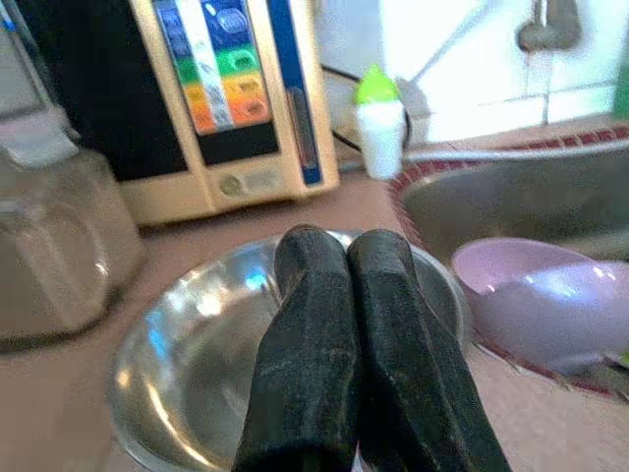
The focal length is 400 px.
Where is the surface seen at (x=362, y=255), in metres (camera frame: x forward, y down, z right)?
(0.084, 0.004, 0.009)

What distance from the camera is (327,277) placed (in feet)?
0.234

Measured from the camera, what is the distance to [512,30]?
1.543 ft

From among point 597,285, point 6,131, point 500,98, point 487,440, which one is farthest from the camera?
point 500,98

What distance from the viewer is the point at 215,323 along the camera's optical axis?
0.833ft

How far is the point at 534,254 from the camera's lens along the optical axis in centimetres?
41.5

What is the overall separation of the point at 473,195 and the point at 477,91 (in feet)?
0.478

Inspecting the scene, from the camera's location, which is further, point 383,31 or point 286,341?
point 383,31

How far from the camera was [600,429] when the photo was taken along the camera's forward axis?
0.163 metres

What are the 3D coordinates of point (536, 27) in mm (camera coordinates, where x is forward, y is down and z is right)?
(441, -234, 245)

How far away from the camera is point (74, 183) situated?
0.872 ft

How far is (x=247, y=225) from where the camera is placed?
0.384 meters

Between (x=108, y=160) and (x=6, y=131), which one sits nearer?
(x=6, y=131)

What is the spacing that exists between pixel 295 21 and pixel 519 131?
0.341 m

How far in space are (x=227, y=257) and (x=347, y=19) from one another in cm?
33.4

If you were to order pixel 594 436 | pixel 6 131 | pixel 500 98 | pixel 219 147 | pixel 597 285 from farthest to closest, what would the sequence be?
pixel 500 98 > pixel 219 147 > pixel 597 285 > pixel 6 131 > pixel 594 436

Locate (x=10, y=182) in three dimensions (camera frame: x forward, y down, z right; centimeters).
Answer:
(23.2, -3.2, -18.1)

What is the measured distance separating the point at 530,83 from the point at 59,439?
58.1cm

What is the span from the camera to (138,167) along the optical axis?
359 mm

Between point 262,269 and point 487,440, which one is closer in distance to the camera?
point 487,440

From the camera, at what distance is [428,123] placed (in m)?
0.511

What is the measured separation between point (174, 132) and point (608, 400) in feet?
1.138

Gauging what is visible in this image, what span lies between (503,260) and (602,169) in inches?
6.35
